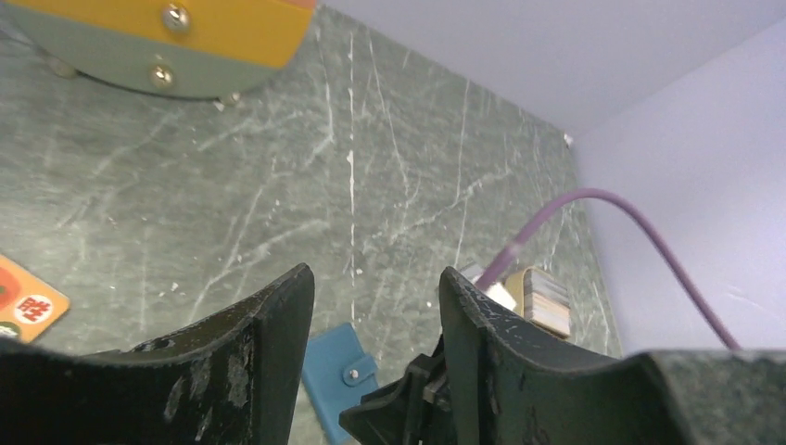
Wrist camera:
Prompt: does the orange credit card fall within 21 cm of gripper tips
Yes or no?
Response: No.

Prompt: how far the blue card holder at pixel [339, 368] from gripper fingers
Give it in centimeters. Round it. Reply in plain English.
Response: Measured at the fingertips, my distance to the blue card holder is 32 cm.

